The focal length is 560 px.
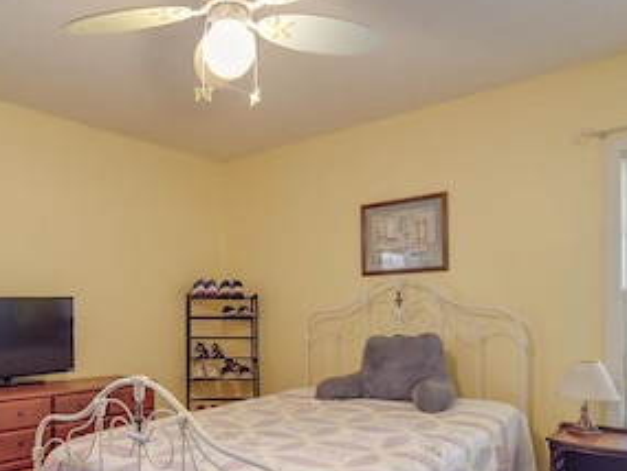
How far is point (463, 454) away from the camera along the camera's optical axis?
2.36m

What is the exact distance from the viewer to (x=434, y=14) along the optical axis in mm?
2746

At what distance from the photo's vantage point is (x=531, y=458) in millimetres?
3088

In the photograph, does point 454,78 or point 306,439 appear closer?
point 306,439

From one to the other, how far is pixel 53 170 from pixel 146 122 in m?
0.69

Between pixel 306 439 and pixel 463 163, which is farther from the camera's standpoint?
pixel 463 163

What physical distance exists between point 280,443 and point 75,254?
6.90ft

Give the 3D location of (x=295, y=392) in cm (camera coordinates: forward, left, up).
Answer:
(366, 14, -107)

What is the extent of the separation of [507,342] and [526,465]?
731 millimetres

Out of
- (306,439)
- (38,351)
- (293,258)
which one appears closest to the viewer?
(306,439)

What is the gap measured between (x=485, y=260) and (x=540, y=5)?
1418 millimetres

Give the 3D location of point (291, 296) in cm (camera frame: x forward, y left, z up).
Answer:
(434, 20, -50)

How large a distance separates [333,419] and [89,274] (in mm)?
1968

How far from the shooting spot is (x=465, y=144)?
3.76m

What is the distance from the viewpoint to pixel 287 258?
4410 mm

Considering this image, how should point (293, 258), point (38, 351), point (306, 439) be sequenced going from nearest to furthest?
1. point (306, 439)
2. point (38, 351)
3. point (293, 258)

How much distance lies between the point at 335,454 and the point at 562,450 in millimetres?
1373

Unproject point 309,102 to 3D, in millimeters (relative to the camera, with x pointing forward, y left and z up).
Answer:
(3700, 68, 791)

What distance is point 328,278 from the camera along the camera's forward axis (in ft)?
13.7

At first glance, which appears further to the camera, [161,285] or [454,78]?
[161,285]

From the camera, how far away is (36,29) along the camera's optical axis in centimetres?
256

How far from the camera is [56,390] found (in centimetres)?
286

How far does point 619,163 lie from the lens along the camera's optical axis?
129 inches
